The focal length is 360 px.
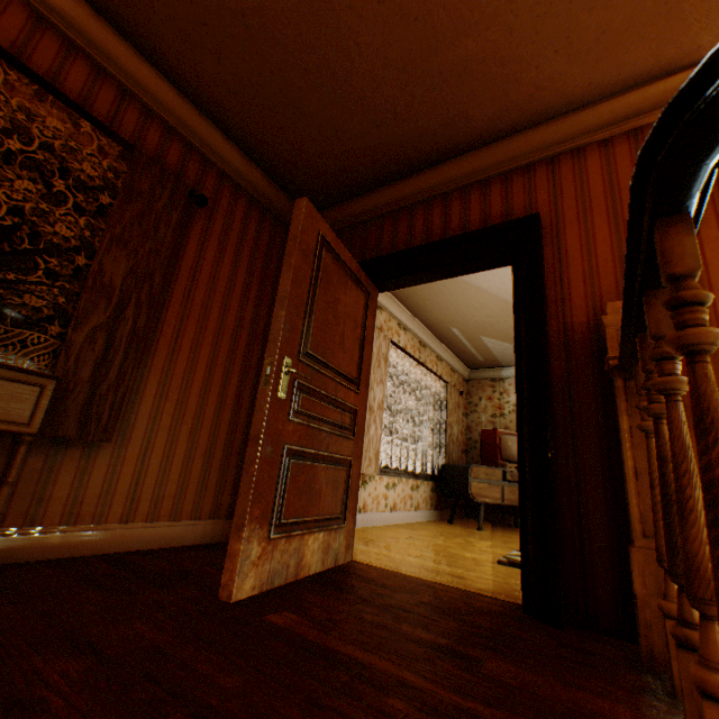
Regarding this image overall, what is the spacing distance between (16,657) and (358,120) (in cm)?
338

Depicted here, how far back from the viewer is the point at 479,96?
2.52 metres

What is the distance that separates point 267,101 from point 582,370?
2904 millimetres

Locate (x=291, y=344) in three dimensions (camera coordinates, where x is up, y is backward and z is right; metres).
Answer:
(0.09, -2.10, -0.40)

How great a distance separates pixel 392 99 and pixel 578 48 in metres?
1.17

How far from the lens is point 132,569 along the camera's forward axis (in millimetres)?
1922

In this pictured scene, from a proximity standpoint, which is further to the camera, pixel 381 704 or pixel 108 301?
pixel 108 301

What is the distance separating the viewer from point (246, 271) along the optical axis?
3.25m

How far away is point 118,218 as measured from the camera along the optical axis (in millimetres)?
2270

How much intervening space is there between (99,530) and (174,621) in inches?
45.1

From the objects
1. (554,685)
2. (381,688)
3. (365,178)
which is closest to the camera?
(381,688)

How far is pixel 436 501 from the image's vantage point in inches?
252

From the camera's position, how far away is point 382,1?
6.81ft

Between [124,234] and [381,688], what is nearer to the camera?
[381,688]

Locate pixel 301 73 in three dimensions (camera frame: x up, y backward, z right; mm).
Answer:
(1988, -2500, -402)

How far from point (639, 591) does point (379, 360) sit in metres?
3.64

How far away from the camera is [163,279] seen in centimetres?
260

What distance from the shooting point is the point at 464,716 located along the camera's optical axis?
0.99 meters

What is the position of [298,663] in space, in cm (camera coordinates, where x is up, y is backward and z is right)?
(-99, -117, -20)

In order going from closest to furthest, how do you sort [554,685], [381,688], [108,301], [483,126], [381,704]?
[381,704] < [381,688] < [554,685] < [108,301] < [483,126]

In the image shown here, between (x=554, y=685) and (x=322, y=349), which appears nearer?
(x=554, y=685)

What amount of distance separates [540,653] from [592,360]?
1491mm

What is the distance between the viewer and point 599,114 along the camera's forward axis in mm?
2467
